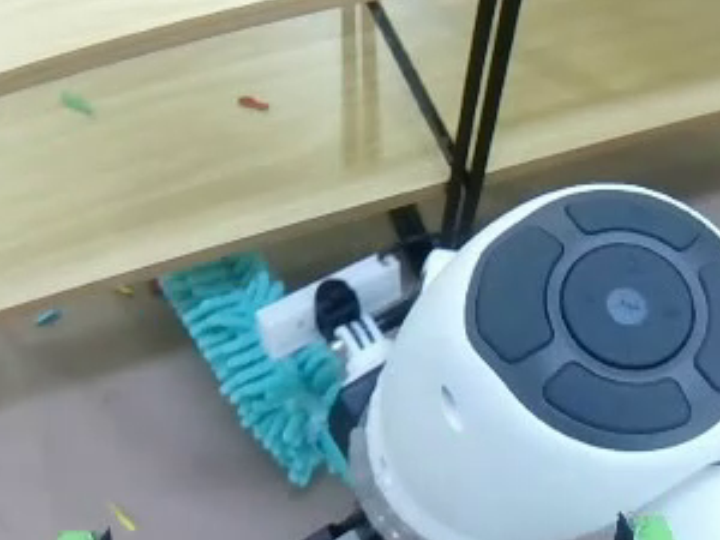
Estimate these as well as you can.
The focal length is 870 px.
### depth of the spot at pixel (114, 416)
24.9 in

### What depth would a depth sensor at the camera report for the spot at pixel (594, 502)?
8.2 in

### is the spot at pixel (646, 159) behind the spot at pixel (284, 130) depth-wise
Write 1 for yes and 0 for no.
1

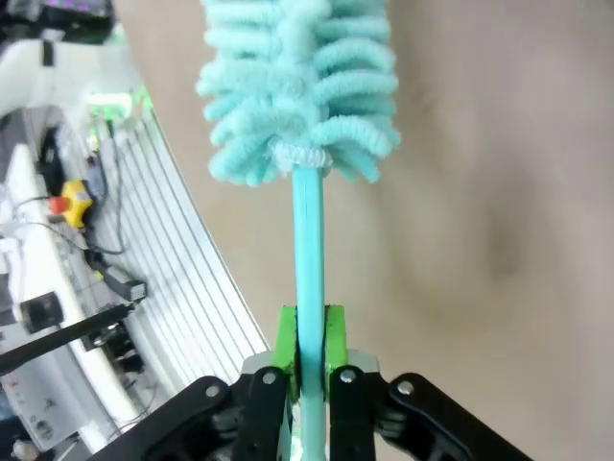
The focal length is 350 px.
### depth of the spot at pixel (360, 276)
11.0 in

### What depth would a depth sensor at the camera report for the spot at pixel (203, 187)?
13.2 in

### is the spot at pixel (356, 372) behind the spot at pixel (494, 329) depth-wise
Write 1 for yes and 0 for no.
0

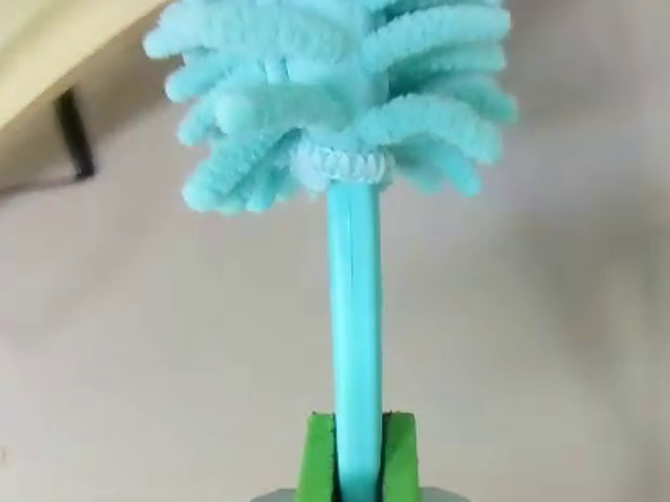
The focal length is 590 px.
### depth of the spot at pixel (60, 246)
18.9 in

### What depth would a depth sensor at the camera report for the spot at pixel (648, 489)?
13.1 in

### is the spot at pixel (319, 109) behind the spot at pixel (443, 354) depth-wise
Write 1 for yes and 0 for no.
0

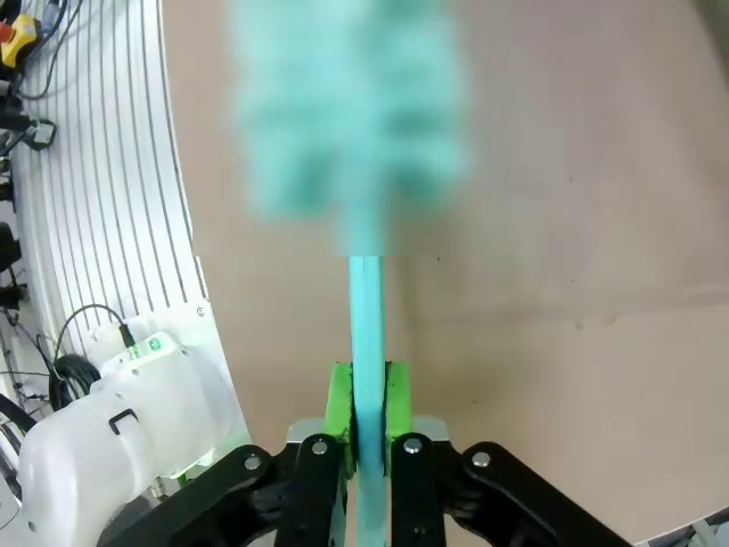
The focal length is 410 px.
### depth of the spot at pixel (148, 86)
18.3 in

### What depth would a depth sensor at the camera report for the spot at pixel (444, 366)?
10.9 in

### is the spot at pixel (466, 258) behind the spot at pixel (175, 287) depth-wise
Write 1 for yes and 0 for no.
0

